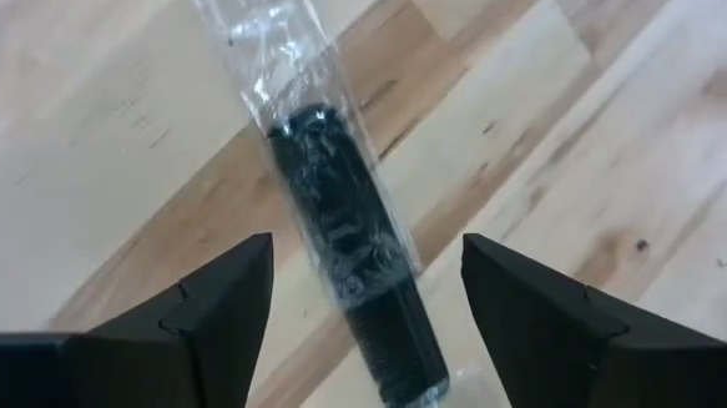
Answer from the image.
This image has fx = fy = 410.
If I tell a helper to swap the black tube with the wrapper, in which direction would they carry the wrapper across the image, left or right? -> right
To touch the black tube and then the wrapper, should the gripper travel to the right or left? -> left
